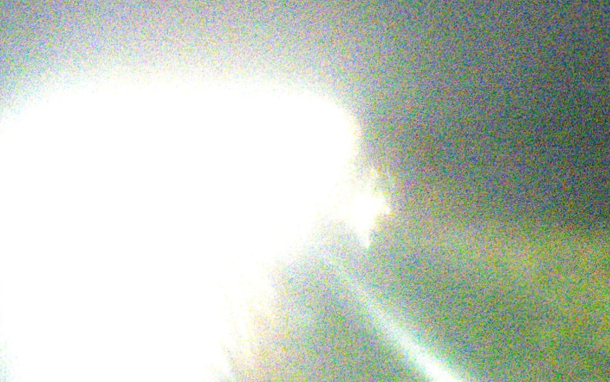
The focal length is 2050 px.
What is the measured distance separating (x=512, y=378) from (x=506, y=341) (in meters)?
2.49

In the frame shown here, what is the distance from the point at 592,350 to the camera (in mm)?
17803

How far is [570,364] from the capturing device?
53.9 ft

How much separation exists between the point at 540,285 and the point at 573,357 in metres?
10.8

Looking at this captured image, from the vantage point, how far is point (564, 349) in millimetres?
17340

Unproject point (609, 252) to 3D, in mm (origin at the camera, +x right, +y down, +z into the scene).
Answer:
(4257, 855, 28775)

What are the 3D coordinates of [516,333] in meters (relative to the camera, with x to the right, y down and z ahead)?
(2.04, 1.36, 19.79)

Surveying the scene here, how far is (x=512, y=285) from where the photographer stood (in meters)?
28.1

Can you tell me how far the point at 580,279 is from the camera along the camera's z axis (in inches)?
1057

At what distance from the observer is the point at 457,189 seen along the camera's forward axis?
5890 cm

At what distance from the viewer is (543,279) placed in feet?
92.1

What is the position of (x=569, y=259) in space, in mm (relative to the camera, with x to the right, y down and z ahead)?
(3803, 983, 29575)

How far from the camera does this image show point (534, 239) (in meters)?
35.7

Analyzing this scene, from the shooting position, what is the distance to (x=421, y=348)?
17.3 metres

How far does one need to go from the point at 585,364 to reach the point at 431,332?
353 centimetres
